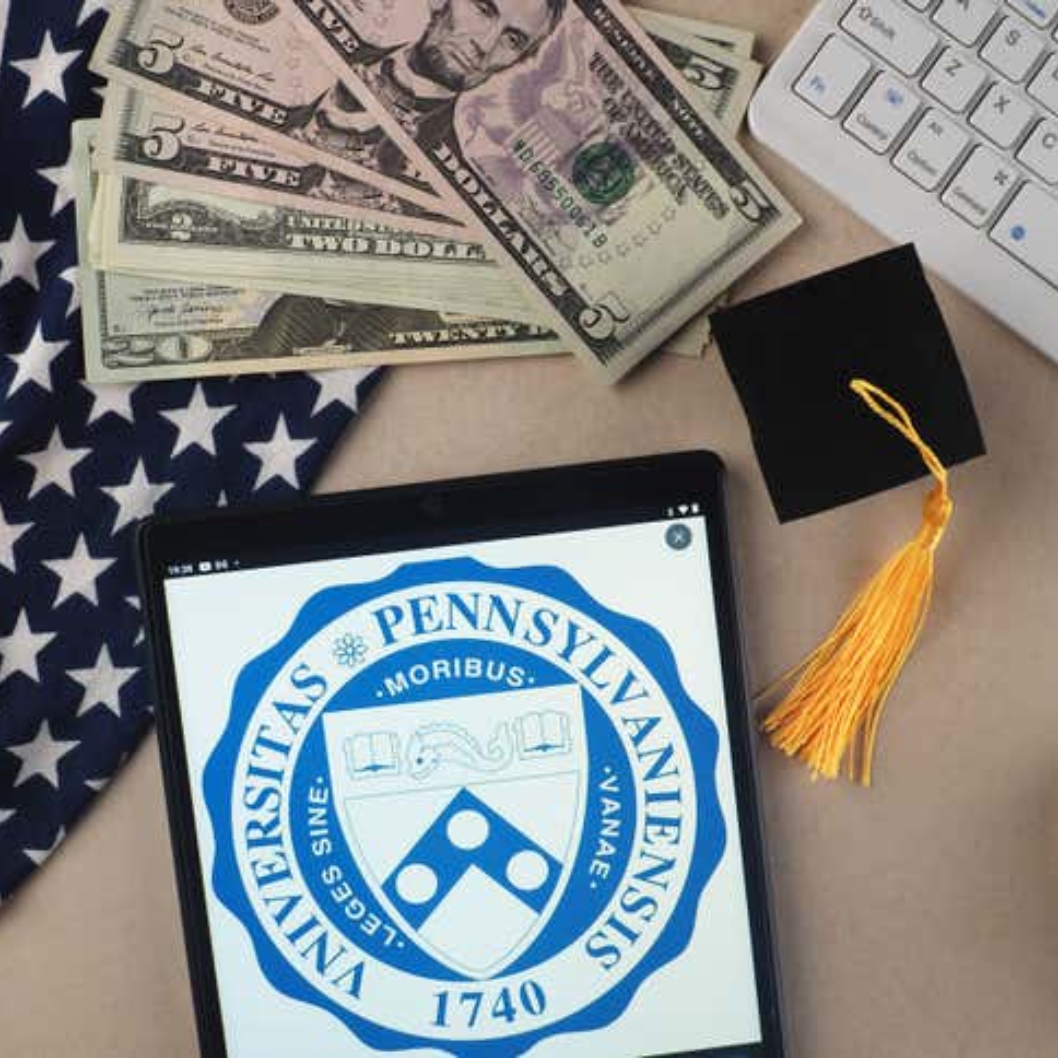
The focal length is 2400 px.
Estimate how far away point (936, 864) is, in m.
0.64
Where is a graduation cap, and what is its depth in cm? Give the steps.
Location: (866, 444)
Endpoints: (853, 265), (853, 777)
Apparent size = 777 - 265 = 512 px
True size ≈ 13.2 cm
Depth = focal length * true size / apparent size = 2400 * 13.2 / 512 = 61.9 cm
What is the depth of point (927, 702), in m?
0.64
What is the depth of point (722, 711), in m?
0.63
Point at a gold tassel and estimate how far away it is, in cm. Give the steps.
Location: (862, 637)
Endpoints: (814, 777), (927, 449)
Apparent size = sqrt((927 - 814)^2 + (777 - 449)^2) = 347 px
True size ≈ 9.1 cm
Depth = focal length * true size / apparent size = 2400 * 9.1 / 347 = 62.9 cm
